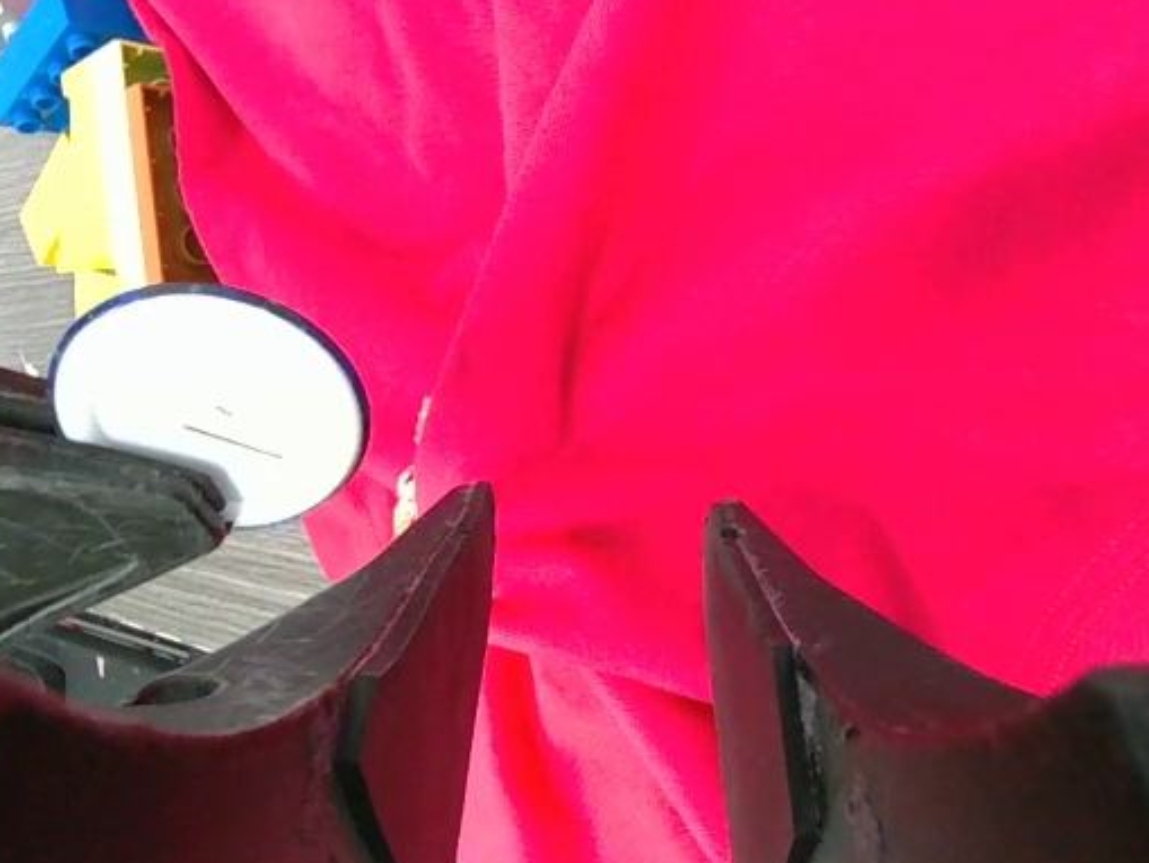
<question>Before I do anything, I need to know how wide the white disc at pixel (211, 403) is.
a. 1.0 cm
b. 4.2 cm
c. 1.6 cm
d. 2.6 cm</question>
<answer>b</answer>
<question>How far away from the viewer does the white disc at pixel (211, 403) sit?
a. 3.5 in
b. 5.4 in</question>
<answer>b</answer>
